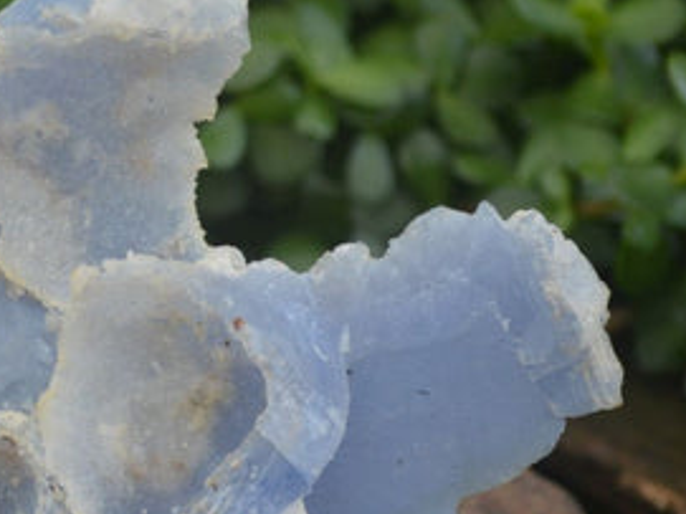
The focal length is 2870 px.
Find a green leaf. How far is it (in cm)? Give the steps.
Position in the image: (365, 82)
Endpoints: (315, 77), (403, 84)
Span in the image = √((403 - 315)² + (84 - 77)²) = 88 px
Actual span ≈ 1.5 cm
Depth = focal length · actual span / span in the image = 2870 · 1.5 / 88 = 48.9 cm
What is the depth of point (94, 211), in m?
0.370
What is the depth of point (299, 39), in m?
0.492
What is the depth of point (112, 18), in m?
0.355
